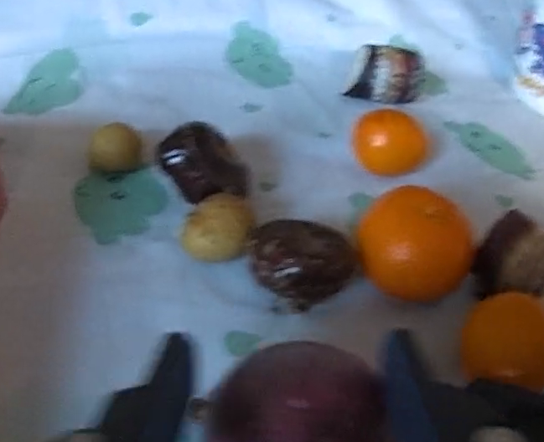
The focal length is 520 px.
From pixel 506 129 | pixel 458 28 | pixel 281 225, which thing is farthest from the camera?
pixel 458 28

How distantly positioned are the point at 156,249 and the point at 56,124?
0.389ft

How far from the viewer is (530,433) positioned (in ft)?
0.40

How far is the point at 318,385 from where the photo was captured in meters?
0.10

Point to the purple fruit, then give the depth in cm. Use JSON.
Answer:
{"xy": [301, 437], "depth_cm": 8.9}

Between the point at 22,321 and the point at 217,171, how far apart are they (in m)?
0.10

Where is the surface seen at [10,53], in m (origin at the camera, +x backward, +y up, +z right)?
(-0.297, 0.111, -0.175)

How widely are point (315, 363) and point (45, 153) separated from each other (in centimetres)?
20.3

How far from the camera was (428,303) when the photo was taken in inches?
7.62

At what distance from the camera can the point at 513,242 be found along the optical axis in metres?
0.18

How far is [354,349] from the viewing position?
0.569ft

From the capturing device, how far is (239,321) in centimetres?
17.8

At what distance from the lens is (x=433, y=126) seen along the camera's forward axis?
30.3cm

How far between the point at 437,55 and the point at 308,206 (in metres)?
0.23

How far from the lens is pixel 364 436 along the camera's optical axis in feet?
0.31

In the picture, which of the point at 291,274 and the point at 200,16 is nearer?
the point at 291,274

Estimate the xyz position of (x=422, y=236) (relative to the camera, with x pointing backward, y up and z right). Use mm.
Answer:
(-177, -6, 53)

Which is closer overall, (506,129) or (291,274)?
(291,274)
